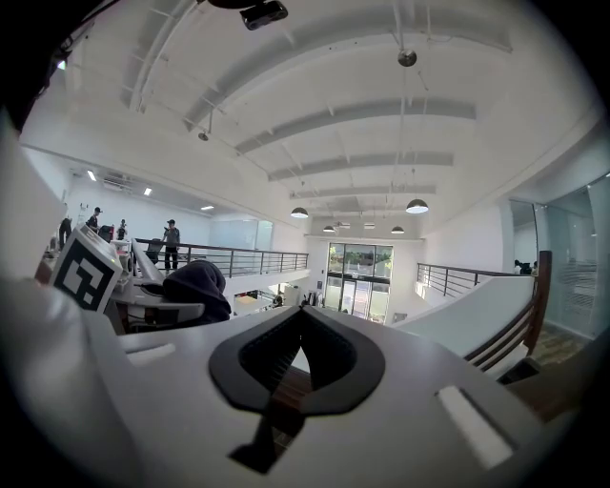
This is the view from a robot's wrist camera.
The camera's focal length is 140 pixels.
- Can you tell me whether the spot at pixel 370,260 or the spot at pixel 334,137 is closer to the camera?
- The spot at pixel 334,137
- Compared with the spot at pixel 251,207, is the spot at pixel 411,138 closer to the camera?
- Yes
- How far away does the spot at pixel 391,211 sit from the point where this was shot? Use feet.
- Roughly 16.0 ft
